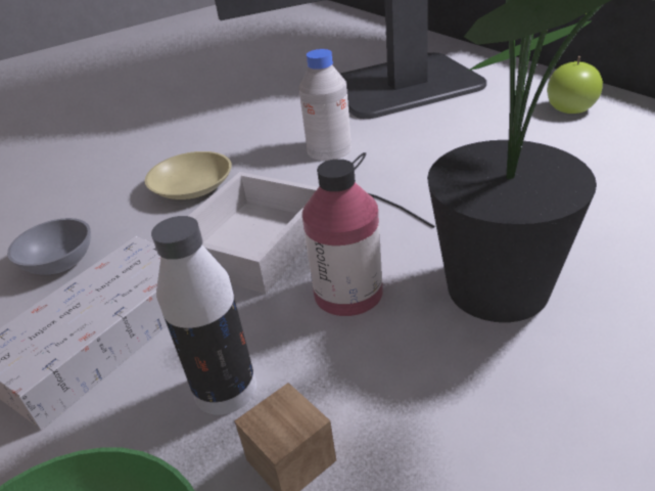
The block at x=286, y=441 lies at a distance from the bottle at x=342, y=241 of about 16.8 centimetres.
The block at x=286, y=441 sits 37.2 centimetres from the camera.
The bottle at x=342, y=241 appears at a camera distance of 47.5 centimetres.
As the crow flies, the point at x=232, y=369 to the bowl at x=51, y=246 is 33.1 centimetres.
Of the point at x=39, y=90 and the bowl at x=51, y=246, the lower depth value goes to the bowl at x=51, y=246.
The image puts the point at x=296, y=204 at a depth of 65.3 centimetres.
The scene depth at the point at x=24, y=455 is 44.0 centimetres.
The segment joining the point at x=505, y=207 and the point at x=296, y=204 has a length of 27.5 centimetres.
